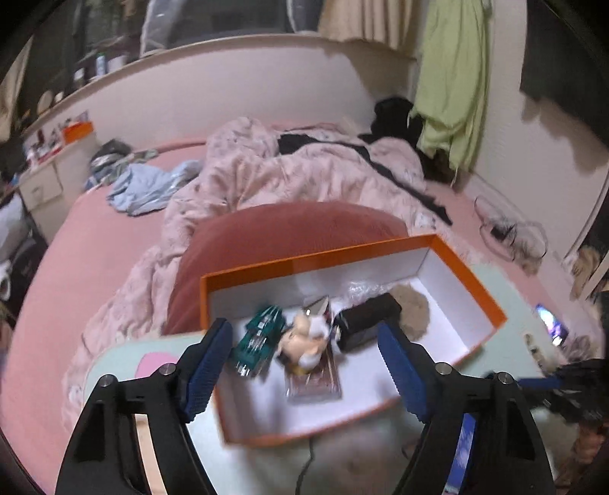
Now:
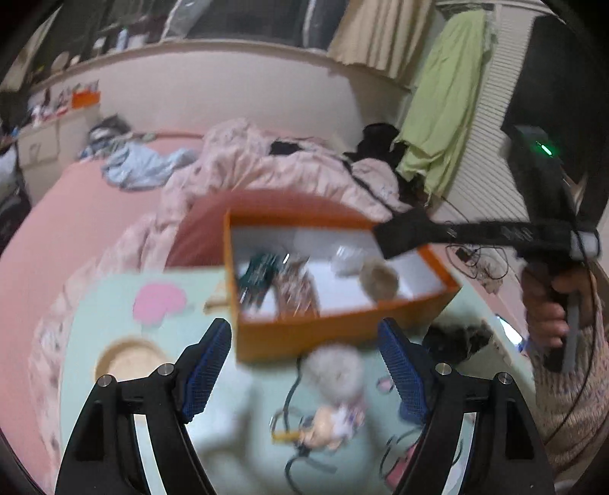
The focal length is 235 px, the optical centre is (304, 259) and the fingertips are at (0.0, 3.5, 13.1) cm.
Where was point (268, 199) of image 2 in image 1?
[269, 225]
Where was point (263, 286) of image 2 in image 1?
[266, 353]
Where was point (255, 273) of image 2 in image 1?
[255, 337]
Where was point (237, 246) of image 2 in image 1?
[229, 306]
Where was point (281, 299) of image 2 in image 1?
[289, 368]
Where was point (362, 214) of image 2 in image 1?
[382, 220]
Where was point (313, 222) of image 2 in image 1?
[318, 260]
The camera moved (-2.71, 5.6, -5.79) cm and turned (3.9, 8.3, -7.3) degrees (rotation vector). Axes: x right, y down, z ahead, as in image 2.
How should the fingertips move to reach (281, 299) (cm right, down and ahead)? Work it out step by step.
Match in image 1: (289, 368)
Lens distortion: too large to triangulate
Depth by eye ≈ 20.5 cm
Right of the camera = (x - centre x) * depth / focal length = (281 - 304) * 20.5 / 235 = -2.0 cm
Down from the camera = (y - centre y) * depth / focal length = (299 - 259) * 20.5 / 235 = 3.5 cm
From the fingertips = (right, down, depth) - fingertips = (-2.0, 3.5, 20.5) - (0.0, 3.5, 13.1) = (-2.0, 0.0, 7.4) cm
If I closed now, would that point be between the fingertips? no
